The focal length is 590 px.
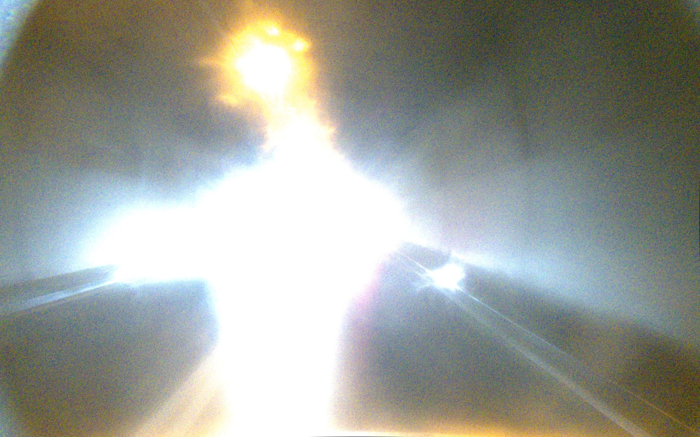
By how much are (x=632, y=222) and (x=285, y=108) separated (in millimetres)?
13106

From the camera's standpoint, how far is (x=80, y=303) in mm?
10475

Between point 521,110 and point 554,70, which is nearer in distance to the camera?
point 554,70

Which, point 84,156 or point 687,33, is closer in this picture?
point 687,33

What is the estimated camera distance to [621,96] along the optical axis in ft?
26.8

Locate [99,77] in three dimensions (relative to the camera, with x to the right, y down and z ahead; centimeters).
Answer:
(-609, -311, 1397)

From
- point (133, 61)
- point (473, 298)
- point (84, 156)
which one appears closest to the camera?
point (473, 298)

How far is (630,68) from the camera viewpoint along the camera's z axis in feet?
26.0

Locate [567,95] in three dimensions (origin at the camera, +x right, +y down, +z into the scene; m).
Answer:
(3.62, -1.95, 10.06)

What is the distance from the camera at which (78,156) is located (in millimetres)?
14509

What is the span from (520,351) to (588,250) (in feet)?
8.91

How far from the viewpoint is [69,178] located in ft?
45.6

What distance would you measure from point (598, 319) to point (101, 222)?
43.2 feet

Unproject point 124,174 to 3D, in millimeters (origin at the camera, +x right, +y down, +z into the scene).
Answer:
(-6808, -1127, 17371)

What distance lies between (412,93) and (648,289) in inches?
441

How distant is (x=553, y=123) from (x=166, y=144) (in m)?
14.4

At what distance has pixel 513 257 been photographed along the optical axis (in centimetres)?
1308

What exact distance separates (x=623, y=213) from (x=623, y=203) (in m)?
0.17

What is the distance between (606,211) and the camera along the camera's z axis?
28.6 ft

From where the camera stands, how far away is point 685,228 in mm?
6815

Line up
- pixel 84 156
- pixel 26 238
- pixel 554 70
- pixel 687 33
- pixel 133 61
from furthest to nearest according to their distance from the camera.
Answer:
pixel 84 156
pixel 133 61
pixel 26 238
pixel 554 70
pixel 687 33

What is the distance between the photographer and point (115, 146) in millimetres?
16639

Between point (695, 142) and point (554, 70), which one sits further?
point (554, 70)
